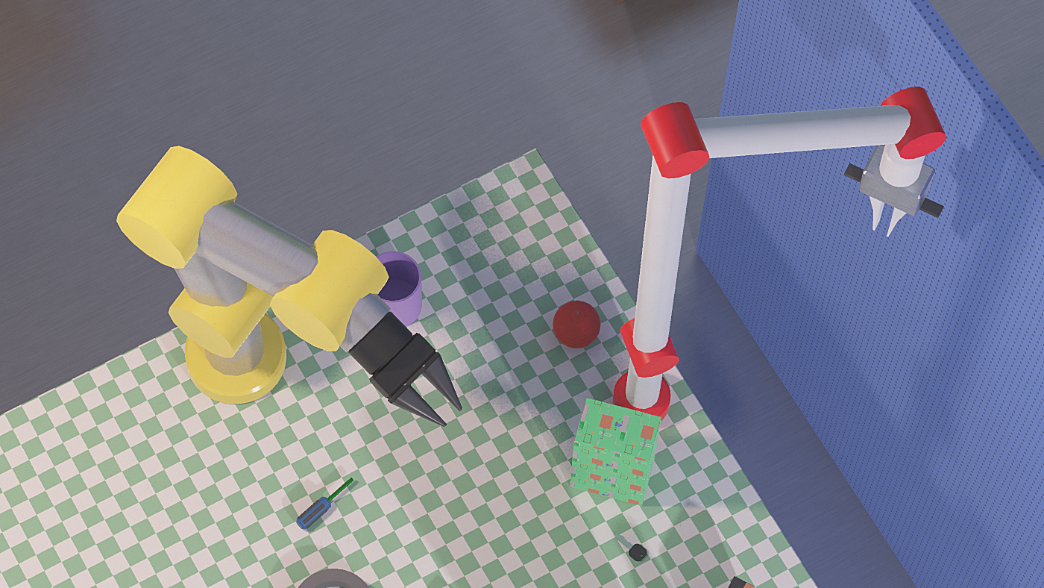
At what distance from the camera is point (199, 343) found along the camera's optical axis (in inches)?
149.35

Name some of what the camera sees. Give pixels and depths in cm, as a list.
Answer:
- key [632,548]: 384.3 cm

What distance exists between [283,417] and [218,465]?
4.34 inches

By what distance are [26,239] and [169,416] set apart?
976 mm

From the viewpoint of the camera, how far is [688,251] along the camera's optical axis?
4.80 meters

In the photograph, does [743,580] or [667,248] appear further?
[743,580]

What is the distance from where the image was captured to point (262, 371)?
12.812ft

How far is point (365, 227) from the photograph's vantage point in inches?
189.38

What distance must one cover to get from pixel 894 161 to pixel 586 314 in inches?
24.48

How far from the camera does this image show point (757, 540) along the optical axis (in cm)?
385.4

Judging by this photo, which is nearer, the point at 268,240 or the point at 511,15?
the point at 268,240

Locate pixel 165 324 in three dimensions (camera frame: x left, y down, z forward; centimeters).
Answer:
(58.4, 5.1, 472.9)

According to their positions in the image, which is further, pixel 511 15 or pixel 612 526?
pixel 511 15

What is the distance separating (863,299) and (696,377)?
594mm

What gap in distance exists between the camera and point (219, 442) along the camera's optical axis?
389.8cm

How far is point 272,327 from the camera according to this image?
393.3 centimetres

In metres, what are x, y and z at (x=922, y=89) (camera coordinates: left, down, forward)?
(-0.471, -0.241, 3.392)

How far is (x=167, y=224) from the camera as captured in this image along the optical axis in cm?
353.1
